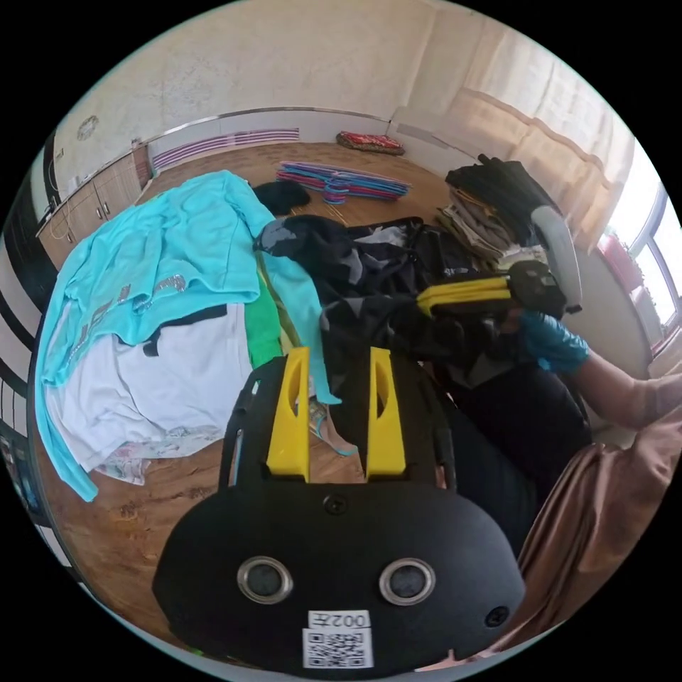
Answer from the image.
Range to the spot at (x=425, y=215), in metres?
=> About 0.663 metres from the camera.
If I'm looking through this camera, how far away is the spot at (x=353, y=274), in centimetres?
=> Around 29.2 centimetres.
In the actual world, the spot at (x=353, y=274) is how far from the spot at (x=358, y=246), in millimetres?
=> Roughly 133 millimetres in a straight line.
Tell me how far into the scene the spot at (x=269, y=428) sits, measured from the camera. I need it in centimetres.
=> It's roughly 7.2 centimetres from the lens.
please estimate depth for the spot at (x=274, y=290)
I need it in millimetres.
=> About 292 millimetres.
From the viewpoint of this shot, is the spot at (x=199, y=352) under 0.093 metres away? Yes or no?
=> no
